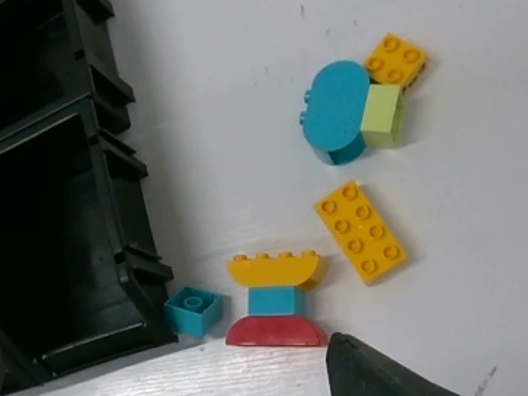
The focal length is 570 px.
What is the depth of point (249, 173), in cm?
43.0
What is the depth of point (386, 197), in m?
0.385
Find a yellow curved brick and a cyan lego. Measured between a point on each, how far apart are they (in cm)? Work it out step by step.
Yellow curved brick: at (285, 270), depth ≈ 37.5 cm
Cyan lego: at (192, 310), depth ≈ 40.4 cm
Difference across the image ≈ 6.7 cm
Depth difference = 40.4 - 37.5 = 2.9 cm
Straight-line distance = sqrt(difference across the image^2 + depth difference^2) = sqrt(6.7^2 + 2.9^2) = 7.3 cm
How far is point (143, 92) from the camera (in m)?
0.480
